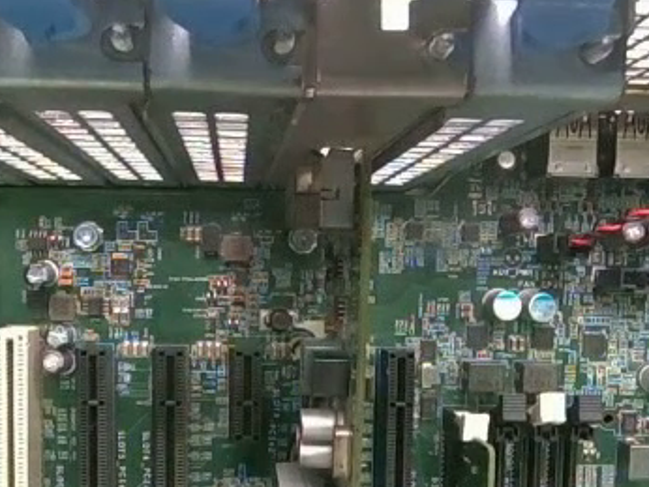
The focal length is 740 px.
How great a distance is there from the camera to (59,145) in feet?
0.445

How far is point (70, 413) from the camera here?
0.196m

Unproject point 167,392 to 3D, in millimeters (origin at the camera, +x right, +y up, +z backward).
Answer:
(-43, -41, -197)

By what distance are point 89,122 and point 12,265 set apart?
98 millimetres

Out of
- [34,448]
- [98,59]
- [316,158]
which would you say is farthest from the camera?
[34,448]

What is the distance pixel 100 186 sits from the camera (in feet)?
0.647

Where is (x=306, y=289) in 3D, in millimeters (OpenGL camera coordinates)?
(-5, -13, -206)

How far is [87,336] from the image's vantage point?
19.8 cm

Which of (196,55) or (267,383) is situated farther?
(267,383)

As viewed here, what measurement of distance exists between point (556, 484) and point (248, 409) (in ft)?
0.292

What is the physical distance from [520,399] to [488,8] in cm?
12.2

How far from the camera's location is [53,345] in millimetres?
190

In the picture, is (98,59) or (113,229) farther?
(113,229)

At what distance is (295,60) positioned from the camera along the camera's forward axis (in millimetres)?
98

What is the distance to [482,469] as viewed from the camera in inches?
7.33

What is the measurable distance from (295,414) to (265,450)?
0.043ft

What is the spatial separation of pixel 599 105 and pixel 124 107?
0.066 meters

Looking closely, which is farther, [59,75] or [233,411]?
[233,411]

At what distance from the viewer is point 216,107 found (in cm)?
10.7

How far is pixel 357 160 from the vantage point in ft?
0.470

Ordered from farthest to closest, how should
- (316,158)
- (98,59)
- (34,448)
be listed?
(34,448) > (316,158) > (98,59)

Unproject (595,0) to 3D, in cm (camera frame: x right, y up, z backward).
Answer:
(3.1, 2.8, -9.0)
